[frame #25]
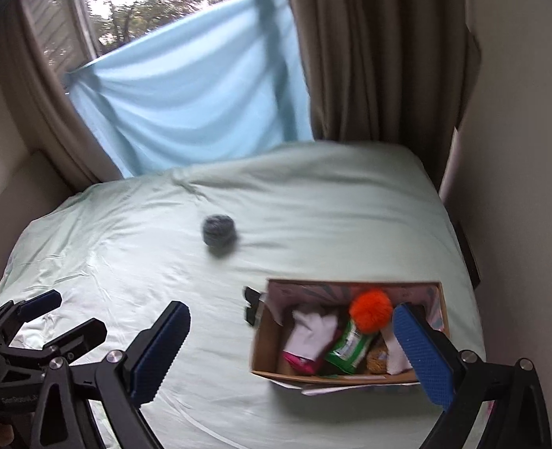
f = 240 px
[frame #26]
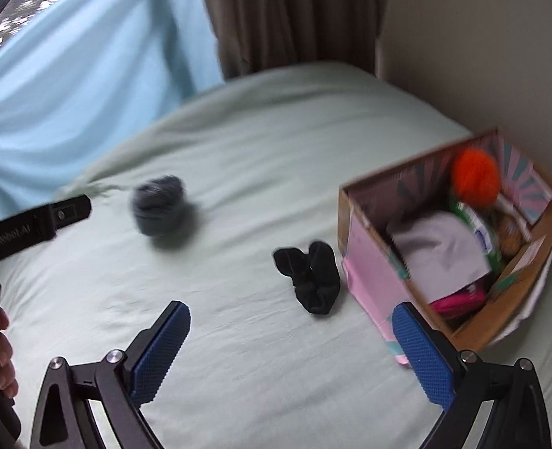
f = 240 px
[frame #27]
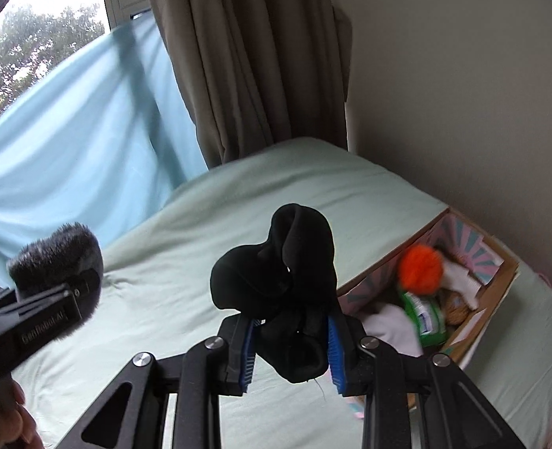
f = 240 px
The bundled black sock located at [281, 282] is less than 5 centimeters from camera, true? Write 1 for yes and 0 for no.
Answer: 0
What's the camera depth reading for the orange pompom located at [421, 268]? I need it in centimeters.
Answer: about 27.5 centimeters
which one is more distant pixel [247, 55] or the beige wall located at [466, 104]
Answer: pixel [247, 55]
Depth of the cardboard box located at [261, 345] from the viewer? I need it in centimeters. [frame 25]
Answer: about 35.9 centimeters
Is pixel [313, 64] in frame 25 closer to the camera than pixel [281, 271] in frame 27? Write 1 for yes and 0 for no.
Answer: 0
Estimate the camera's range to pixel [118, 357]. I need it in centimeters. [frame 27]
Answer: about 35.1 centimeters
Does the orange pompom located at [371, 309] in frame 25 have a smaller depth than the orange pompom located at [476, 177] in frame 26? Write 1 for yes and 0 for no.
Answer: 0
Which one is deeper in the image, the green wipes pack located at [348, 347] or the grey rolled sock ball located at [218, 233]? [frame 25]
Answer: the grey rolled sock ball
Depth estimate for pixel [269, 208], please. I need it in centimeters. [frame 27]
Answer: about 55.5 centimeters
